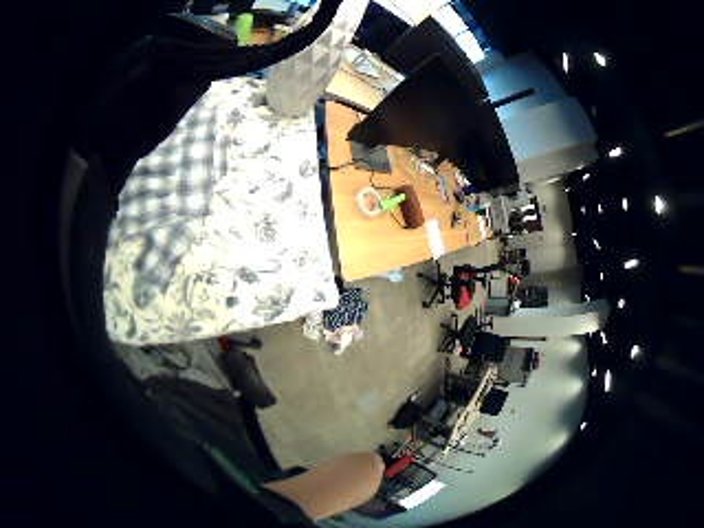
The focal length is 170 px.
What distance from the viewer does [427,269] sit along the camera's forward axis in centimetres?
239.7

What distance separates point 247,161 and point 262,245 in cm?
22.5

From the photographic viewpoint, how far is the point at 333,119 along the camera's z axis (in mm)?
613

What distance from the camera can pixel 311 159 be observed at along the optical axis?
0.484 meters

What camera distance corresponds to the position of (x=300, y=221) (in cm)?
44.6

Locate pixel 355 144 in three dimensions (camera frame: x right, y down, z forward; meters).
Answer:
(-0.001, -0.411, 0.664)

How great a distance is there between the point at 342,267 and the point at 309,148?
40.2 centimetres

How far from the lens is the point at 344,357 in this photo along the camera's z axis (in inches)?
57.56

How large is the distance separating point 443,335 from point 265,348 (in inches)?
112.44

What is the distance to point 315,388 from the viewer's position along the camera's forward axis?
1.241 metres

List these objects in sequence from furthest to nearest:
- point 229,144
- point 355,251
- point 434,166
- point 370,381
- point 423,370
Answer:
point 423,370, point 370,381, point 434,166, point 355,251, point 229,144

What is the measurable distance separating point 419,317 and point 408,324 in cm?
25.5

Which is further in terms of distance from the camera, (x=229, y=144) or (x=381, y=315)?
(x=381, y=315)

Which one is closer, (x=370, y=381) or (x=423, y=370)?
(x=370, y=381)

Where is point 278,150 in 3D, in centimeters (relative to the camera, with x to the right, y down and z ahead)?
(-22.0, -25.6, 42.2)

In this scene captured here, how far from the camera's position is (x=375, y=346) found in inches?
66.50

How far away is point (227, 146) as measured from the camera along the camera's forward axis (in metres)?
0.335

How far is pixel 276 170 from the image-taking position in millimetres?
416

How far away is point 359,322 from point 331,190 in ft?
4.176

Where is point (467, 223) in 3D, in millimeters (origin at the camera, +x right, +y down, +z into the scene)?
(1041, -160, 1403)

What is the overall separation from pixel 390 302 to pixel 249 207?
6.030 ft

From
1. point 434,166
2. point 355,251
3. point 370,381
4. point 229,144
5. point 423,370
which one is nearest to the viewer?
point 229,144

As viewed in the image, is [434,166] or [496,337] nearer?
[434,166]
